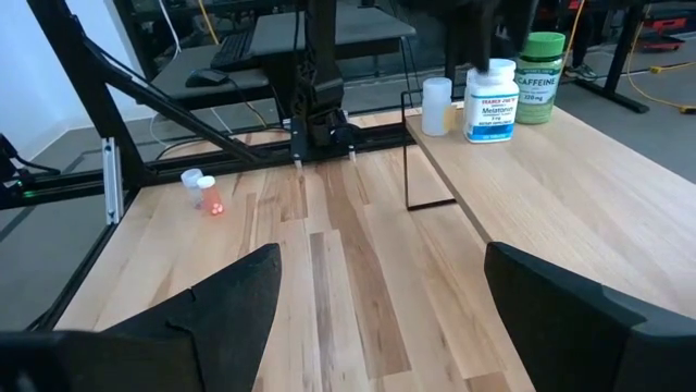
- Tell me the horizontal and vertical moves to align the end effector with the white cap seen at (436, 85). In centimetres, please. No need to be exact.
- Right: 8 centimetres and up: 3 centimetres
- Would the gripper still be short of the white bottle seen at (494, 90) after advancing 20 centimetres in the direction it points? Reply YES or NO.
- YES
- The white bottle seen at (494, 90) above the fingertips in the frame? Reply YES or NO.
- YES
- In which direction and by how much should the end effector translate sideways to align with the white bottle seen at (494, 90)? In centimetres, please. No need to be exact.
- Right: 14 centimetres
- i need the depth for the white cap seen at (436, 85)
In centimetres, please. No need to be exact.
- 39 centimetres
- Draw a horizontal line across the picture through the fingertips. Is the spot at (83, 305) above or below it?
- Below
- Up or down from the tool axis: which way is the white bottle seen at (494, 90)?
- Up
